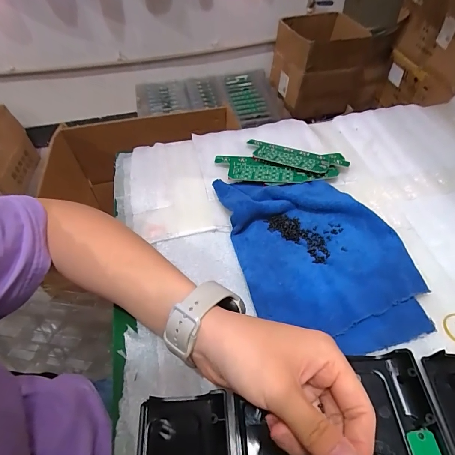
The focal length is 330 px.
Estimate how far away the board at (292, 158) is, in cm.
42.3
